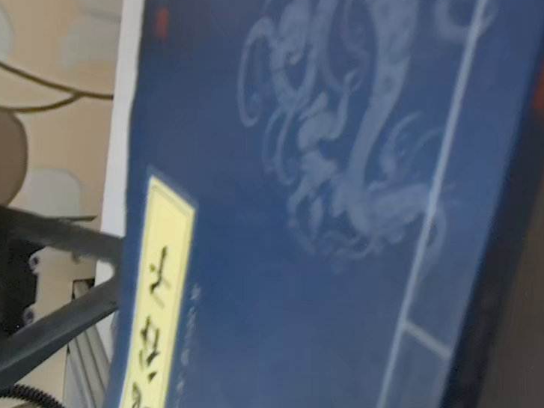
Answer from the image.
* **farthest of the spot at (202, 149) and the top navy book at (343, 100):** the spot at (202, 149)
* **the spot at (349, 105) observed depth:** 8.6 cm
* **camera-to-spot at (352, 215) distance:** 8.4 cm
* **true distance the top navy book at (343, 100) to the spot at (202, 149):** 5.7 cm
